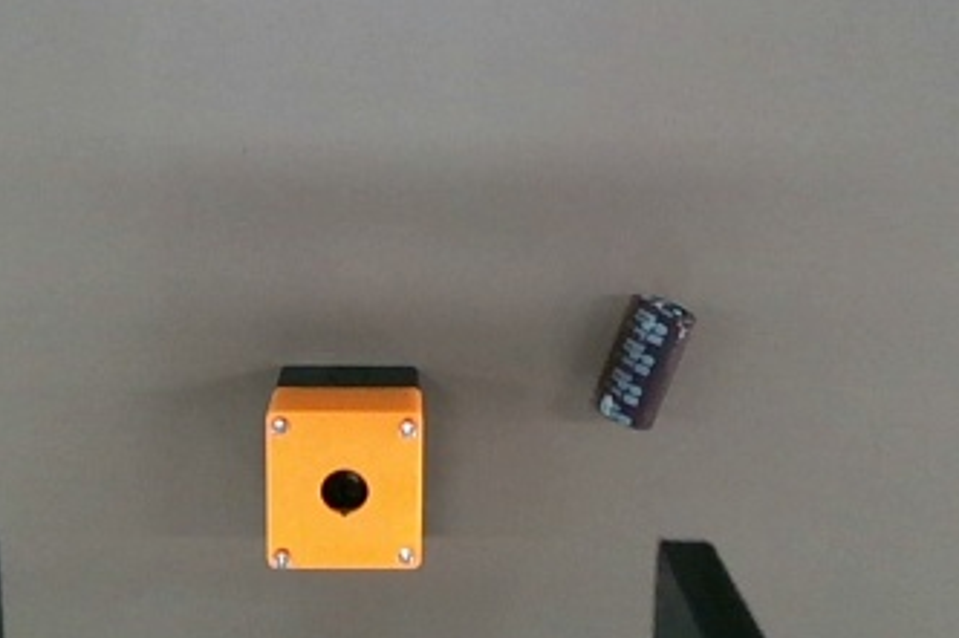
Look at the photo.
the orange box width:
72 mm
